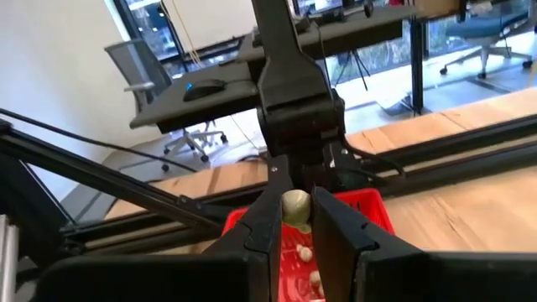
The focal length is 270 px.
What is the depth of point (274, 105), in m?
0.261
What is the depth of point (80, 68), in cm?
279.4
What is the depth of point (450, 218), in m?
0.275
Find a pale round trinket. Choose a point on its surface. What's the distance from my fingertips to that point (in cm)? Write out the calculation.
Where the fingertips would meet: pixel (300, 196), depth: about 10.9 cm
Pale round trinket: pixel (294, 206), depth: about 10.0 cm
Ahead = object depth - fingertip depth = 10.0 - 10.9 = -0.9 cm
Right of the fingertips: about -0.3 cm
Down from the fingertips: about 0.2 cm
Straight-line distance = sqrt(ahead^2 + right^2 + down^2) = sqrt((-0.9)^2 + (-0.3)^2 + 0.2^2) = 1.0 cm
